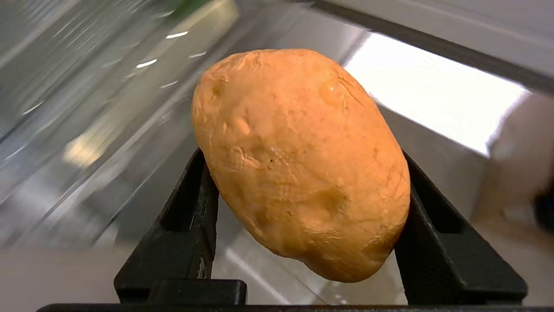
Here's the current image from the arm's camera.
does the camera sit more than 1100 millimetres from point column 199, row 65 Nope.
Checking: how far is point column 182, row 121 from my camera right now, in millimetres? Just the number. 574
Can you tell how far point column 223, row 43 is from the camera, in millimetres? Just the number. 563
